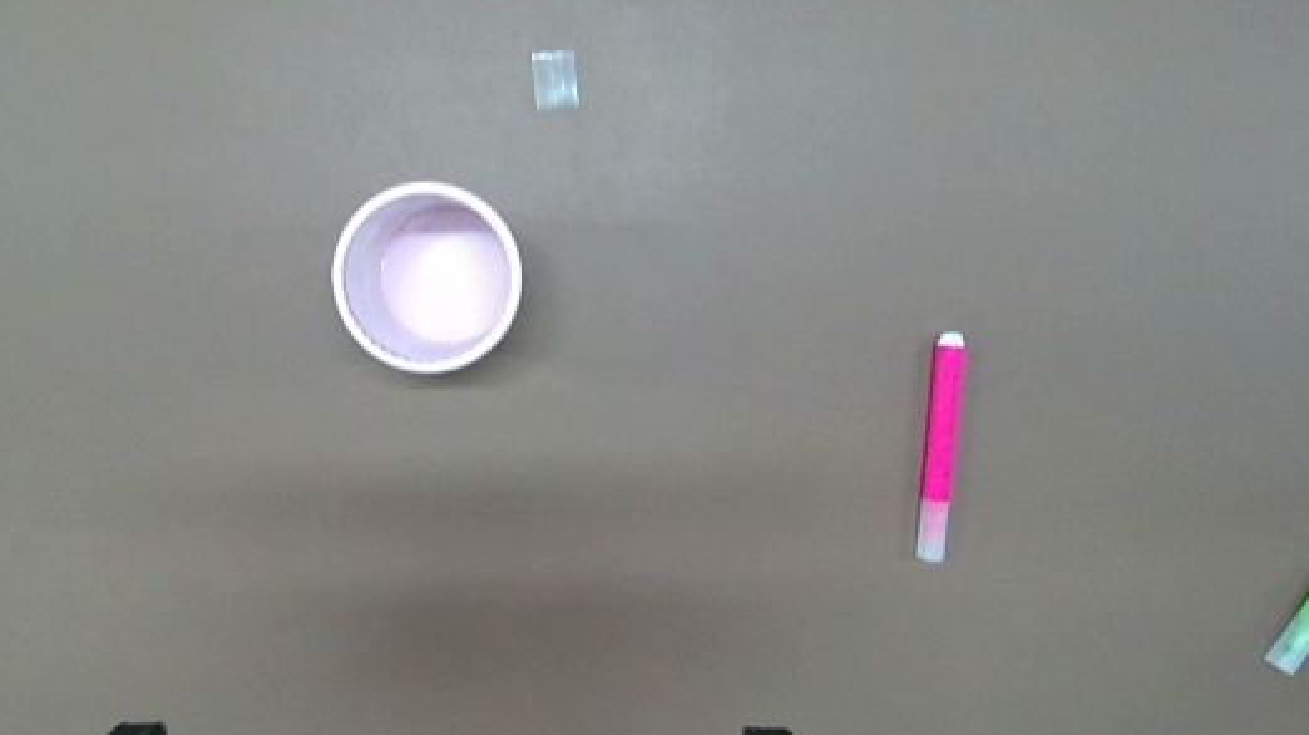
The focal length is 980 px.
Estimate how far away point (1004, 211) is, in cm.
53.1
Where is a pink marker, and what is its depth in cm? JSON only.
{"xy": [941, 447], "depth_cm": 54.5}
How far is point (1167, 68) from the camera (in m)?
0.517
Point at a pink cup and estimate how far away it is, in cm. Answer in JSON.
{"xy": [427, 279], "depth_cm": 53.6}
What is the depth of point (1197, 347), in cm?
53.8
